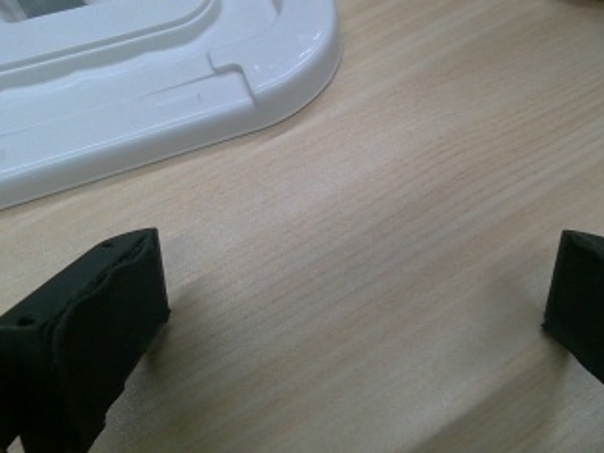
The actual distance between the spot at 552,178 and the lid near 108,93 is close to 13.0 cm.
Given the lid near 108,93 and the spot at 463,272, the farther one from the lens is the lid near 108,93.
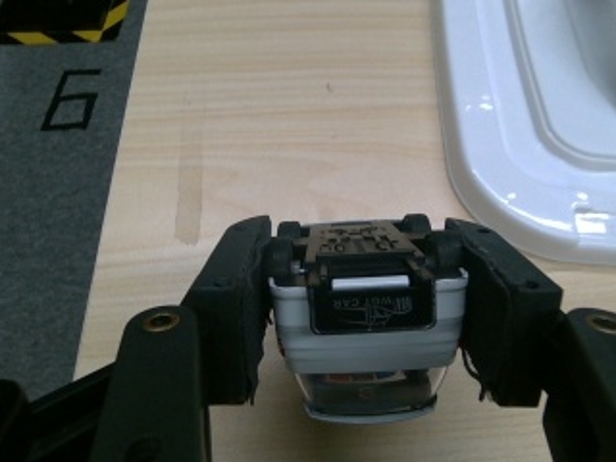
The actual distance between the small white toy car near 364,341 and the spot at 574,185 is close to 12.4 cm.
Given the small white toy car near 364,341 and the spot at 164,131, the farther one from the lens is the spot at 164,131.
